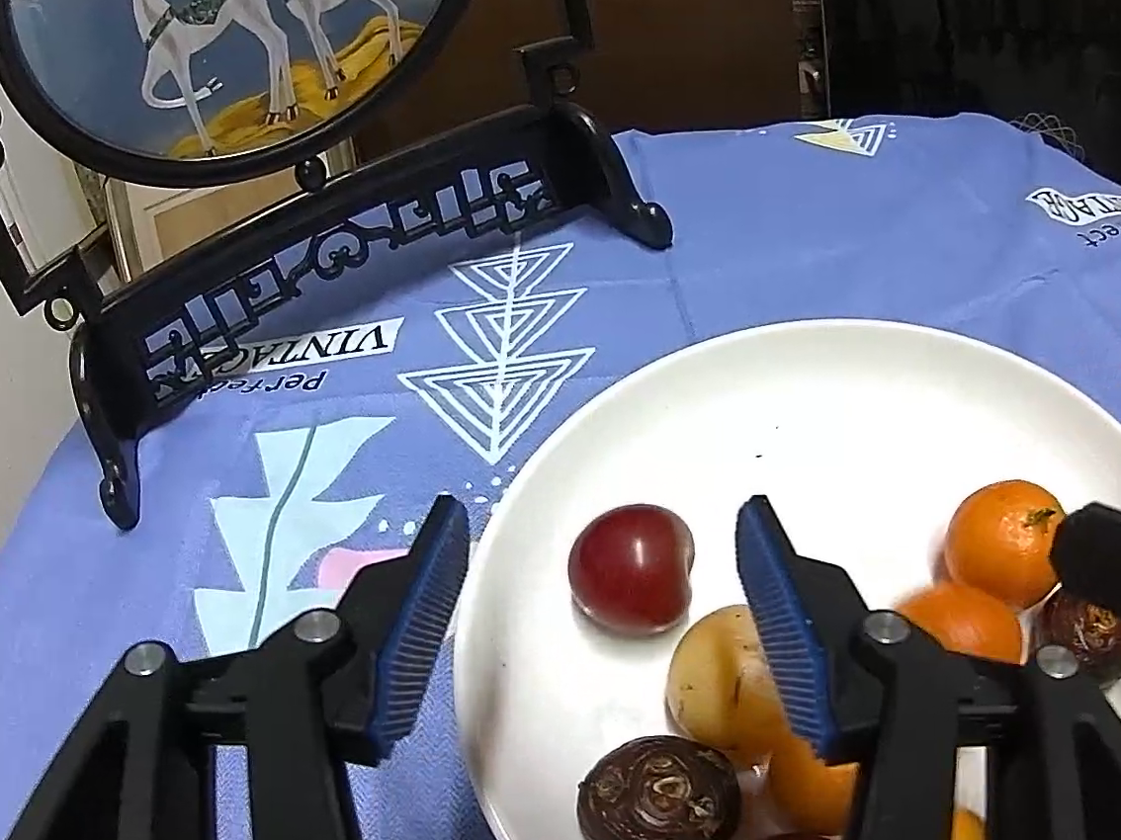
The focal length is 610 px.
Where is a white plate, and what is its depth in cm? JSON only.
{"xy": [864, 425], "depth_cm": 23.4}
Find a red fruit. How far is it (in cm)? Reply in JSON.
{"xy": [634, 554], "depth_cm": 17.0}
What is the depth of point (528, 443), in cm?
26.8
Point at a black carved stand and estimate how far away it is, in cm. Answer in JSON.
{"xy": [155, 340], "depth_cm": 30.0}
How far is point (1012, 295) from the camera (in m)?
0.288
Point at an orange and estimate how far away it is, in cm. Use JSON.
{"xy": [968, 622], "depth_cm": 12.8}
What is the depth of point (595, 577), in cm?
17.2
